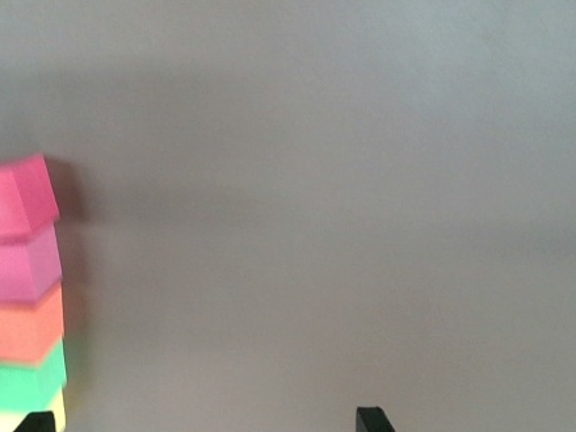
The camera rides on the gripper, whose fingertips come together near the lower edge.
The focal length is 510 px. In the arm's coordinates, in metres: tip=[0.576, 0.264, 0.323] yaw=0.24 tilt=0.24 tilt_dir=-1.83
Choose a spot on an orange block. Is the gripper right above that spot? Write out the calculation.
Orange block: pixel (15, 332)
Where the gripper would land: (265, 184)
Gap right in the picture ≈ -0.230 m
Gap up in the picture ≈ -0.129 m
Picture right, in the arm's axes = (cos(yaw), sin(yaw)) = (cos(0.24), sin(0.24)) = (0.971, 0.238)
Picture up, in the arm's axes = (-sin(yaw), cos(yaw)) = (-0.238, 0.971)
Move = gap right * picture right + gap up * picture up = -0.230 * (0.971, 0.238) + (-0.129) * (-0.238, 0.971) = (-0.193, -0.180) m
Target = tip + move = (0.576, 0.264) + (-0.193, -0.180) = (0.383, 0.084) m
Length of the move = sqrt((-0.193)^2 + (-0.180)^2) = 0.264 m
Lined up (within 0.02 m)? 0.264 >= 0.02, so no
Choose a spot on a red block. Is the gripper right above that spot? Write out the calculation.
Red block: pixel (5, 201)
Where the gripper would land: (265, 184)
Gap right in the picture ≈ -0.214 m
Gap up in the picture ≈ -0.001 m
Picture right, in the arm's axes = (cos(yaw), sin(yaw)) = (cos(0.24), sin(0.24)) = (0.971, 0.238)
Picture up, in the arm's axes = (-sin(yaw), cos(yaw)) = (-0.238, 0.971)
Move = gap right * picture right + gap up * picture up = -0.214 * (0.971, 0.238) + (-0.001) * (-0.238, 0.971) = (-0.208, -0.052) m
Target = tip + move = (0.576, 0.264) + (-0.208, -0.052) = (0.368, 0.212) m
Length of the move = sqrt((-0.208)^2 + (-0.052)^2) = 0.214 m
Lined up (within 0.02 m)? 0.214 >= 0.02, so no
